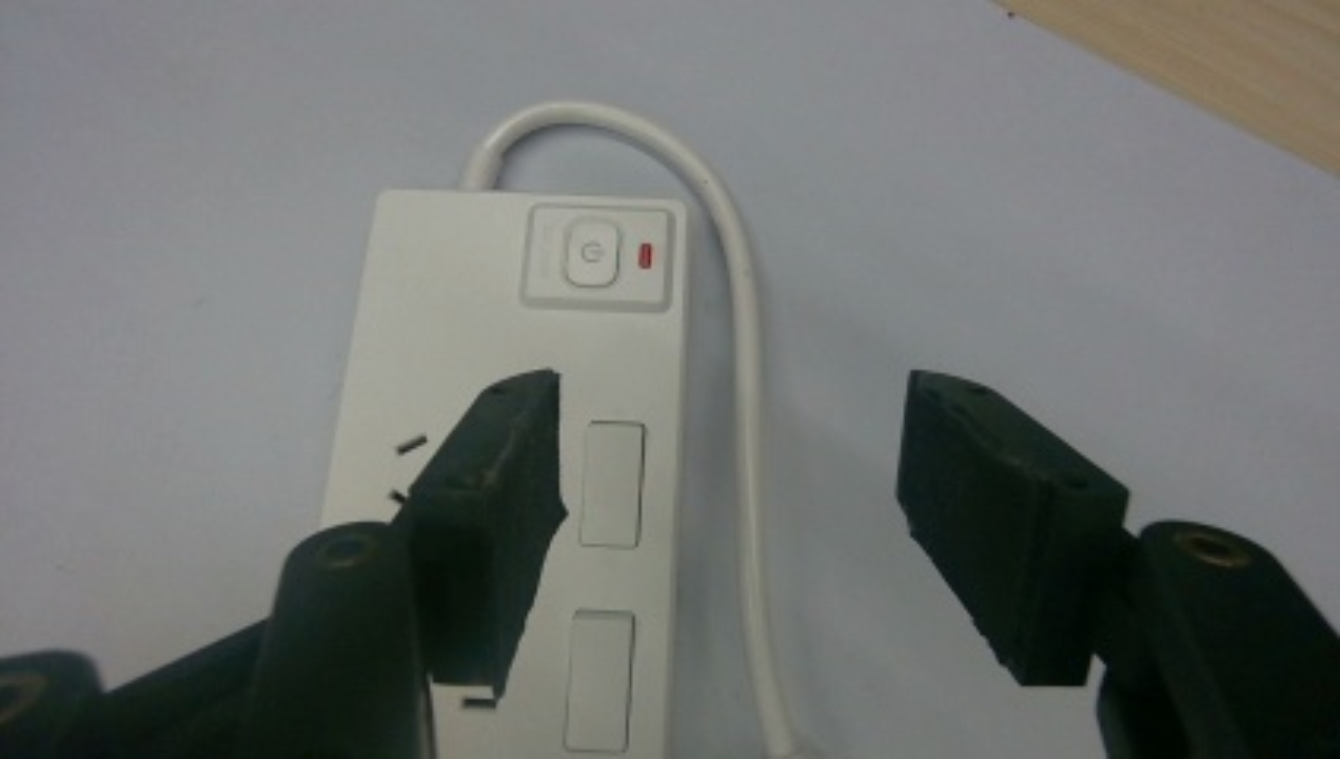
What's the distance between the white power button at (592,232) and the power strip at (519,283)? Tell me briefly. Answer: About 0.9 inches, straight-line.
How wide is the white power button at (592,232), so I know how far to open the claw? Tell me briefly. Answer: I'd estimate 0.5 inches.
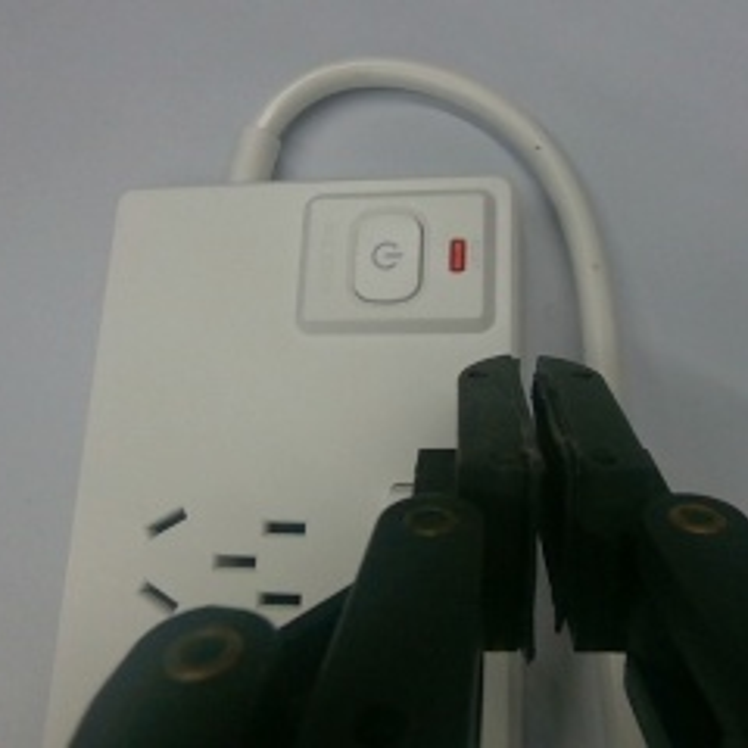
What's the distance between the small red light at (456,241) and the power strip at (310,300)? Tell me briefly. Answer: About 1.2 inches, straight-line.
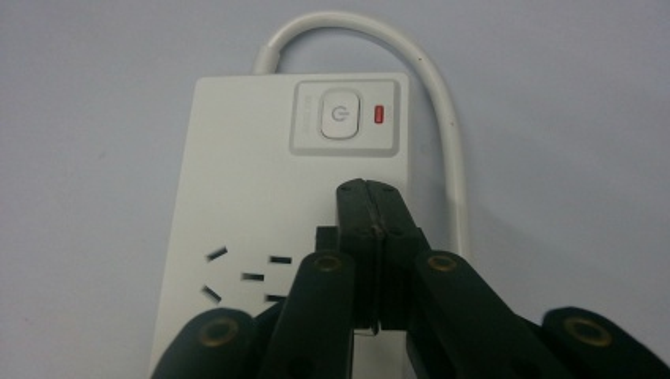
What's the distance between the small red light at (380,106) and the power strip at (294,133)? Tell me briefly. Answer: About 1.3 inches, straight-line.
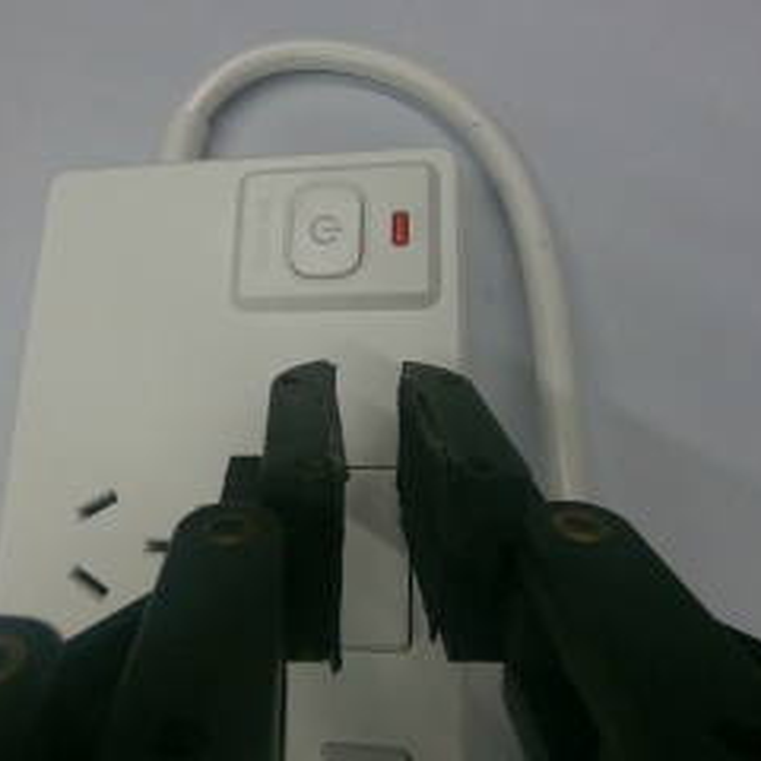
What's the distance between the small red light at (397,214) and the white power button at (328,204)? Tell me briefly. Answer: About 0.5 inches, straight-line.
